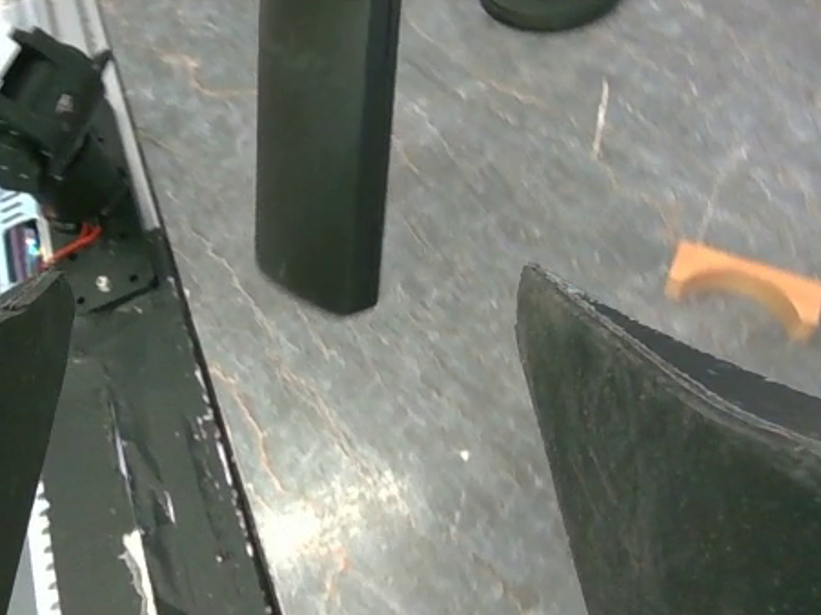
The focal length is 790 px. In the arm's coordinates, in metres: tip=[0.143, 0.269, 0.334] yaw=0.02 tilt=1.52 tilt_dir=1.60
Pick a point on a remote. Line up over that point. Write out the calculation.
Remote: pixel (326, 122)
Where the gripper would land: (438, 591)
Gap right in the image ~ 0.009 m (as if seen from straight overhead; perspective puts the point's pixel left of the landing spot)
Gap up in the image ~ 0.037 m
Image right, in the arm's axes = (cos(yaw), sin(yaw)) = (cos(0.02), sin(0.02)) = (1.000, 0.020)
Image up, in the arm's axes = (-sin(yaw), cos(yaw)) = (-0.020, 1.000)
Move = gap right * image right + gap up * image up = 0.009 * (1.000, 0.020) + 0.037 * (-0.020, 1.000) = (0.008, 0.037) m
Goal = tip + move = (0.143, 0.269) + (0.008, 0.037) = (0.151, 0.306) m
Distance to move = sqrt(0.008**2 + 0.037**2) = 0.038 m
Lined up already (within 0.02 m)? 0.038 >= 0.02, so no
